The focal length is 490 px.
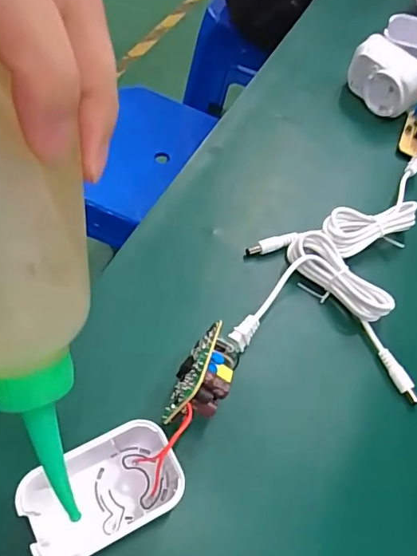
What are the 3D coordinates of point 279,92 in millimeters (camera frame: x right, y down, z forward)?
(64, -165, 450)

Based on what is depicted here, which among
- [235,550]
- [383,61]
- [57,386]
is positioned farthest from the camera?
[383,61]

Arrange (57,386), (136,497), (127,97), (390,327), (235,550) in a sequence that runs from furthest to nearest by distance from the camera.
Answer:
(127,97) → (390,327) → (235,550) → (136,497) → (57,386)

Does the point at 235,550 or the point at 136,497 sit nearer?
the point at 136,497

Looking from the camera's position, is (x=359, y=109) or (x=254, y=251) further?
(x=359, y=109)

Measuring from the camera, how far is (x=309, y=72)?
473 millimetres

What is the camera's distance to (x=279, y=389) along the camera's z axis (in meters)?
0.310

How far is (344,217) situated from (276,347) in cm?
10.9

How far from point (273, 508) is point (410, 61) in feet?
1.297

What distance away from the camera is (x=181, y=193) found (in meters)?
0.366

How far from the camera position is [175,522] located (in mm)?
306

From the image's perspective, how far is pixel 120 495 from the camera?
24.4 centimetres

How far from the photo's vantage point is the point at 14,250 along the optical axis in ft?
0.468

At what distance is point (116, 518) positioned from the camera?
0.239m

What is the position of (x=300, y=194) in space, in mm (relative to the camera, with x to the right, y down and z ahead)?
(76, -69, 409)

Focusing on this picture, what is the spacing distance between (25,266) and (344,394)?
228mm

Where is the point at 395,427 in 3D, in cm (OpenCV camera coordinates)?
(11.8, 9.5, 29.8)

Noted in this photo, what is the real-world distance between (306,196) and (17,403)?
0.307 meters

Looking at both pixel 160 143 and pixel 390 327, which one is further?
pixel 160 143

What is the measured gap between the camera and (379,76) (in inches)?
17.43

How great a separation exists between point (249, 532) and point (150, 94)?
802mm

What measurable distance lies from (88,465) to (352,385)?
16.7 centimetres

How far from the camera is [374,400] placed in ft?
1.002
